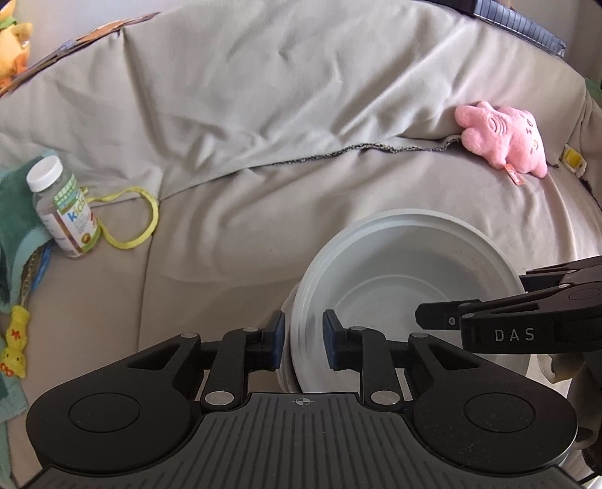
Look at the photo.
Is the distance from the camera to the spot at (225, 450) smaller than the distance from the camera to the spot at (292, 217)?
yes
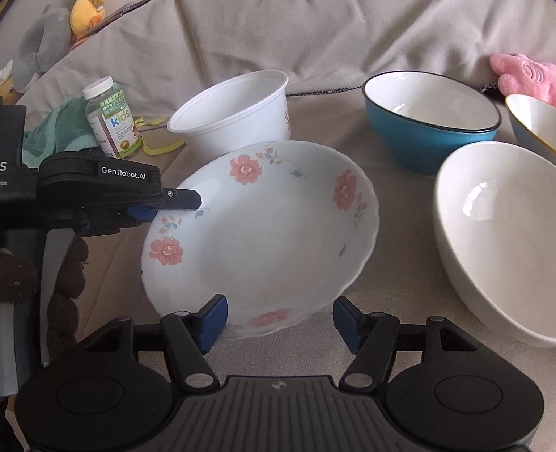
Is the distance from the camera to the spot at (140, 178) smaller than the distance from the camera to the spot at (218, 245)?
yes
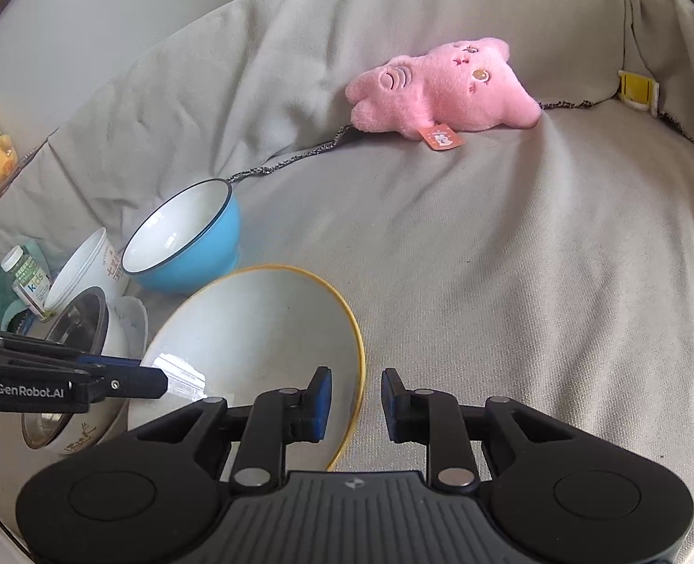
Is the distance from the camera to the spot at (572, 79) smaller than the distance from the camera to the spot at (608, 263)?
no
